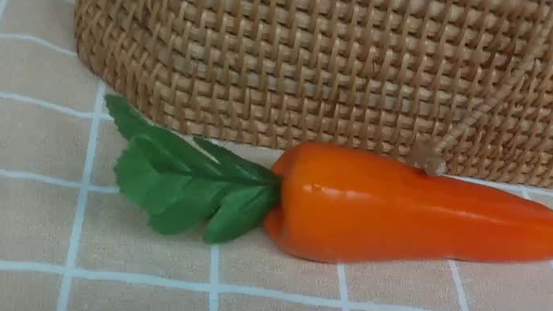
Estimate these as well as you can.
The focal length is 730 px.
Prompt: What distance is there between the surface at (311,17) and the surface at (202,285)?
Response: Roughly 0.097 metres.

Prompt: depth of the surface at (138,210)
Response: I'd estimate 0.259 metres.

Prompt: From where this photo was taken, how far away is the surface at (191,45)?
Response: Depth: 0.257 metres.

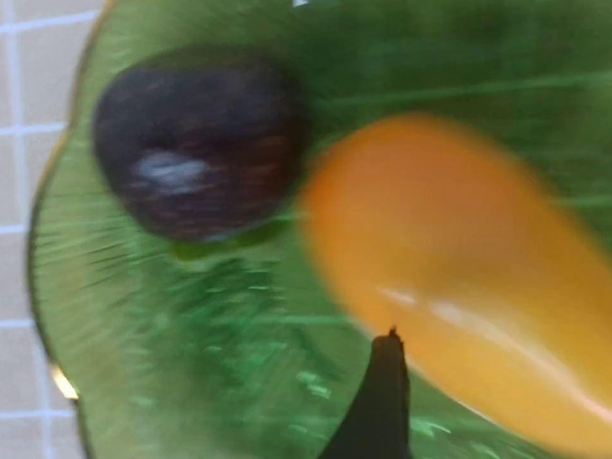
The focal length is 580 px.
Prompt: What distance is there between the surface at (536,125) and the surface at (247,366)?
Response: Roughly 0.140 metres.

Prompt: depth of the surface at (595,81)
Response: I'd estimate 0.178 metres.

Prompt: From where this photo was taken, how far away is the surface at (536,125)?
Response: Depth: 0.190 metres.

